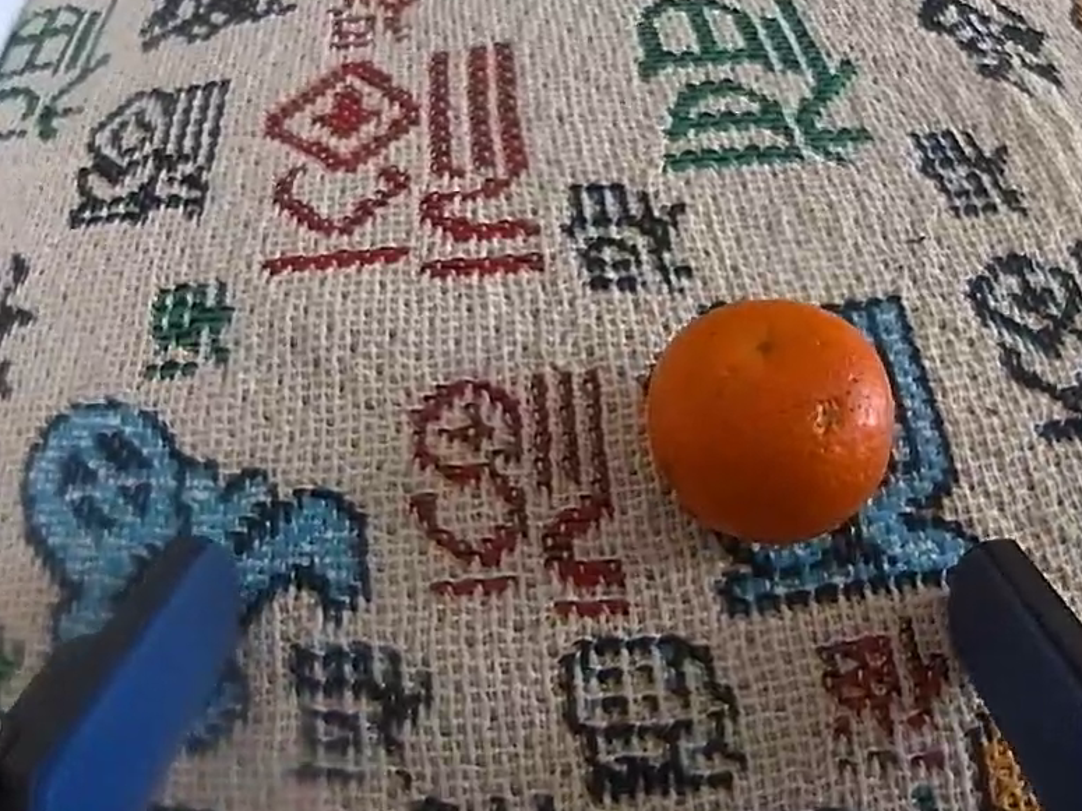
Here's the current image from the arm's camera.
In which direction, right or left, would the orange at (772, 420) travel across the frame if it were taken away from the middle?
right

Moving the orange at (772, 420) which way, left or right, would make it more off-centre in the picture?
right

